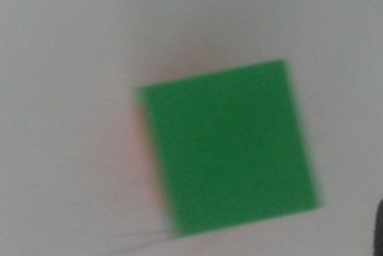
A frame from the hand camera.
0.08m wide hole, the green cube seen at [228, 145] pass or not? Yep.
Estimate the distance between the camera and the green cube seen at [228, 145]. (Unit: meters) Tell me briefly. Its depth is about 0.200m.
